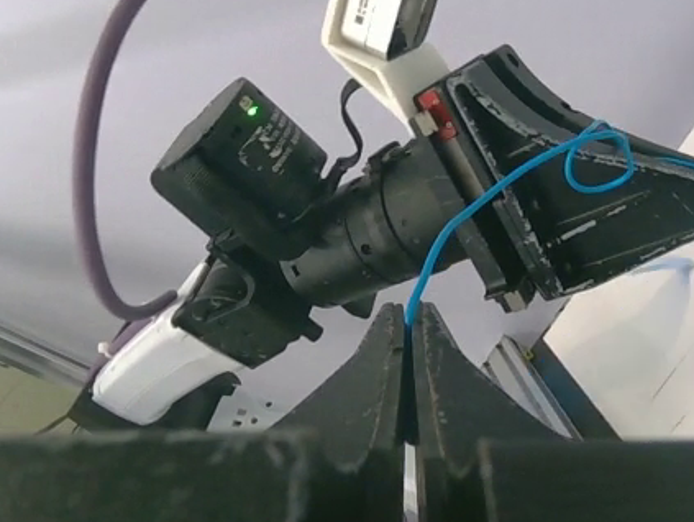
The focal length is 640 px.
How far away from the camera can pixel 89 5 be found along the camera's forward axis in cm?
67.1

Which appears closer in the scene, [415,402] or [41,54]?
[415,402]

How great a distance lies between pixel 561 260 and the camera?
0.829 feet

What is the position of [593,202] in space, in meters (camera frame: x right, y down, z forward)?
(0.095, -0.022, 0.238)

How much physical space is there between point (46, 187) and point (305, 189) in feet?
1.774

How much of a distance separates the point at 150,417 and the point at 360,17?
37.4 centimetres

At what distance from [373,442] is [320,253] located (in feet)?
0.759

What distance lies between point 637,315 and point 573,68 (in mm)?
305

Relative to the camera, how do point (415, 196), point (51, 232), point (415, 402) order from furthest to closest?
point (51, 232)
point (415, 196)
point (415, 402)

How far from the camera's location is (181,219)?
2.445ft

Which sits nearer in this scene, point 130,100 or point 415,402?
point 415,402

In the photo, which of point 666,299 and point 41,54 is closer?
point 666,299

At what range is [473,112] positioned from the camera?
238 mm

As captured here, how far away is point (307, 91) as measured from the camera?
27.74 inches

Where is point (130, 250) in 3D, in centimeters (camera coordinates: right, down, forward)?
(-24.4, -1.3, 75.6)

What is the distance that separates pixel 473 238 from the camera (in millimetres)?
250

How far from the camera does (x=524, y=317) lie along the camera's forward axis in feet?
2.651

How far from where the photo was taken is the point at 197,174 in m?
0.275

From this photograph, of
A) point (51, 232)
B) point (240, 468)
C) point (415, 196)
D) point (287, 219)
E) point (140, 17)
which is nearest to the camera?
point (240, 468)

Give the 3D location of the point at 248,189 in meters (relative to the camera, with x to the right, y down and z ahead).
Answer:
(-0.042, -0.031, 0.282)

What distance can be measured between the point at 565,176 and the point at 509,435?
0.183 metres

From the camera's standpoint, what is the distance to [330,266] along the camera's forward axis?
30.3cm

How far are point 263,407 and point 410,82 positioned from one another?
1.200 ft
